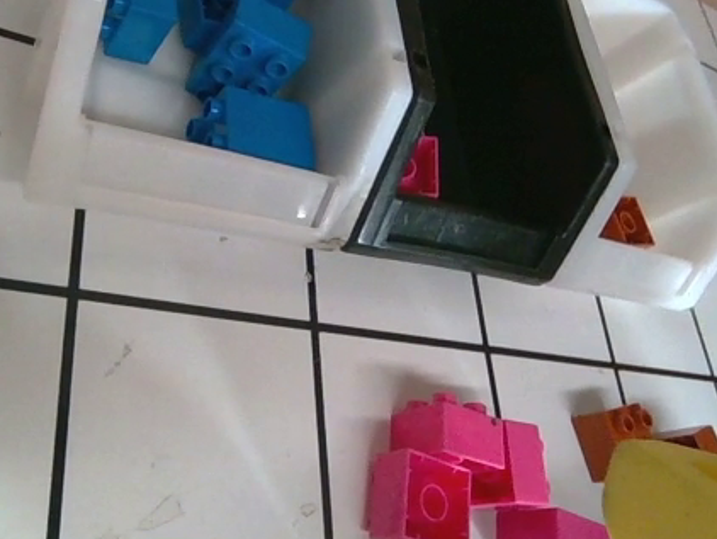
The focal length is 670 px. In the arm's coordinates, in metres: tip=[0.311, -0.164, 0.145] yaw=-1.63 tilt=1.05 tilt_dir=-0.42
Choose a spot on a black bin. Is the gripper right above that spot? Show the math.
Black bin: pixel (486, 72)
Where the gripper would land: (28, 529)
Gap right in the image ≈ 0.196 m
Gap up in the image ≈ 0.229 m
Image right, in the arm's axes = (cos(yaw), sin(yaw)) = (cos(-1.63), sin(-1.63)) = (-0.059, -0.998)
Image up, in the arm's axes = (-sin(yaw), cos(yaw)) = (0.998, -0.059)
Move = gap right × image right + gap up × image up = 0.196 × (-0.059, -0.998) + 0.229 × (0.998, -0.059) = (0.217, -0.209) m
Goal = tip + move = (0.311, -0.164) + (0.217, -0.209) = (0.528, -0.373) m
Distance to move = √(0.217² + (-0.209)²) = 0.301 m
Lined up (within 0.02 m)? 0.301 ≥ 0.02, so no
